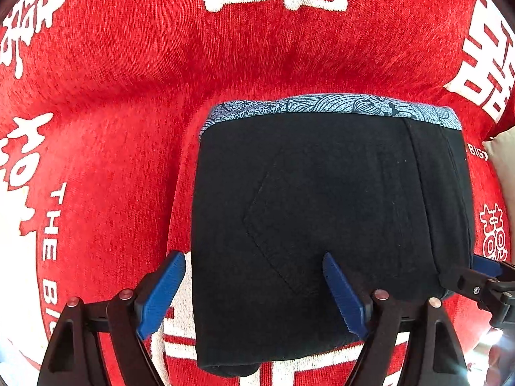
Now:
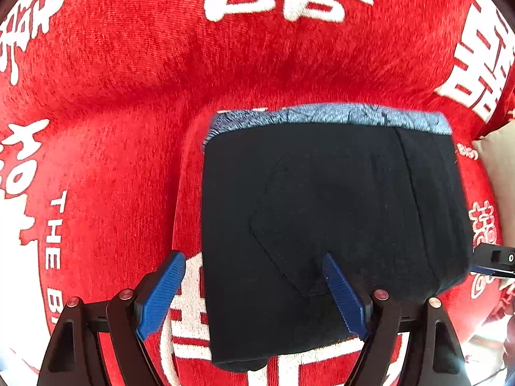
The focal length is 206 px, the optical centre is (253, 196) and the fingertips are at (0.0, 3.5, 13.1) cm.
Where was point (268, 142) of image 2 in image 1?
[266, 133]
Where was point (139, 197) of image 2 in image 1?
[136, 191]
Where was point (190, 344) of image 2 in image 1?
[181, 343]
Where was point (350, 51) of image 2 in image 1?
[355, 42]
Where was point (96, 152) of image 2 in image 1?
[96, 145]
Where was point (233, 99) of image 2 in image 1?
[235, 92]
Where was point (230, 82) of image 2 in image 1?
[232, 75]
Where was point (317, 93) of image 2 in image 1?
[322, 86]
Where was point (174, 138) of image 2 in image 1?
[174, 132]
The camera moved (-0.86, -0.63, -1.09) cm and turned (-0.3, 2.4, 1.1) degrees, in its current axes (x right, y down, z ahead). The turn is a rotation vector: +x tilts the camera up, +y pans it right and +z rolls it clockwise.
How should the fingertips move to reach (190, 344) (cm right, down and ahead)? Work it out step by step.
Same point in image 1: (181, 343)
Lens distortion: too large to triangulate
Estimated depth ~ 15.1 cm
Right of the camera ~ -6.0 cm
Down from the camera ~ 14.1 cm
Offset = (right, down, depth) - fingertips = (-6.0, 14.1, 15.1) - (0.0, 3.5, 13.1) = (-6.0, 10.6, 2.0) cm
Between the fingers? no
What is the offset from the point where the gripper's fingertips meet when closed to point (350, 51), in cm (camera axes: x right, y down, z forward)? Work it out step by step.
Same point in image 1: (355, 42)
Lens distortion: too large to triangulate
Estimated depth ~ 16.8 cm
Right of the camera ~ 10.9 cm
Down from the camera ~ -16.2 cm
Offset = (right, down, depth) - fingertips = (10.9, -16.2, 16.8) - (0.0, 3.5, 13.1) = (10.9, -19.7, 3.7) cm
Between the fingers? no
